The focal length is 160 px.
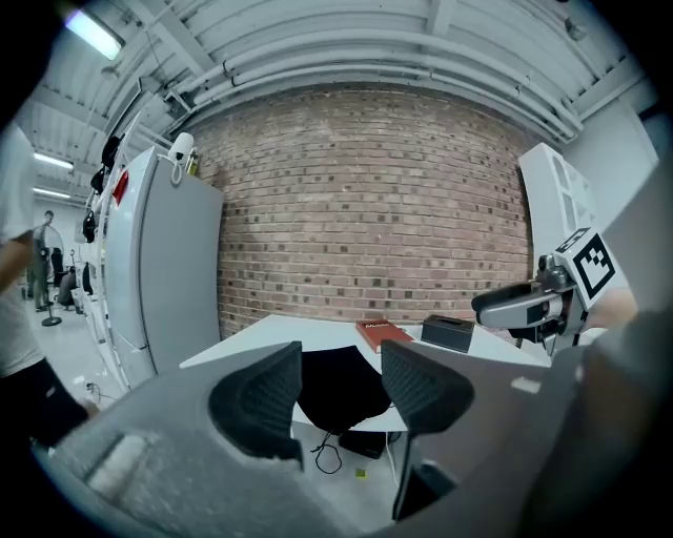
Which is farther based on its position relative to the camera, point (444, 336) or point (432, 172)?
point (432, 172)

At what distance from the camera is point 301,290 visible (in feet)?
2.85

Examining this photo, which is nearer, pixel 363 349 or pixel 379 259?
pixel 363 349

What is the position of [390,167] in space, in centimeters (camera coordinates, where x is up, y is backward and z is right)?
(56.7, -79.8, 29.7)

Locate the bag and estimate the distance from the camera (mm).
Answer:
[337, 387], 346 mm

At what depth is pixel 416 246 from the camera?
0.80 meters

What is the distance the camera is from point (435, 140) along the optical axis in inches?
29.86

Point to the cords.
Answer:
(327, 454)

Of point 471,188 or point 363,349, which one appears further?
point 471,188

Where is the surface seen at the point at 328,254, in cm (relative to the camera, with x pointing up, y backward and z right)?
(6.2, -84.9, -5.5)

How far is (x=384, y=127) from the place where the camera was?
791mm

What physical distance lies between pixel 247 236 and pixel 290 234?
294mm

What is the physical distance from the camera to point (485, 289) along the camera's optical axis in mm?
757

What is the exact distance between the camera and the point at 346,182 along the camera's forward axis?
0.83m

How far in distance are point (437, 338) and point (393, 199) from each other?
71.9 cm

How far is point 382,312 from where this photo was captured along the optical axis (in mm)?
827

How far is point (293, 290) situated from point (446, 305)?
875mm

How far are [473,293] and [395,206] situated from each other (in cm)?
69.3

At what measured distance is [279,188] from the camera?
2.843 ft
